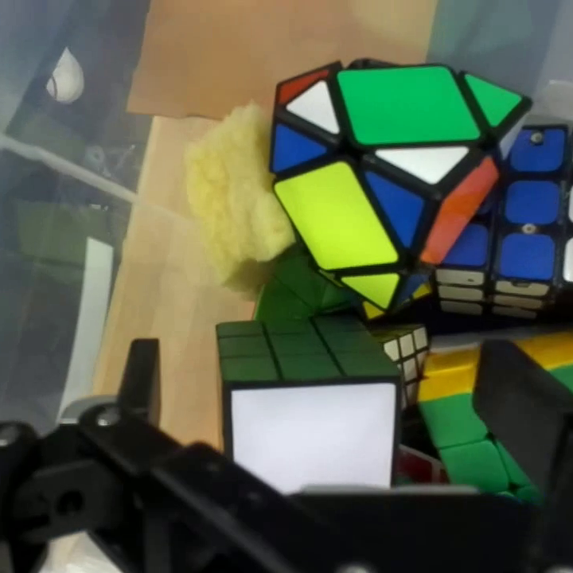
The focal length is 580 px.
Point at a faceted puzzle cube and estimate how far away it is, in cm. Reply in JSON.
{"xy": [394, 134], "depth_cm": 16.3}
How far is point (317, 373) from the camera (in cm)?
17.4
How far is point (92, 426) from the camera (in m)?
0.112
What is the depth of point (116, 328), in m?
0.379
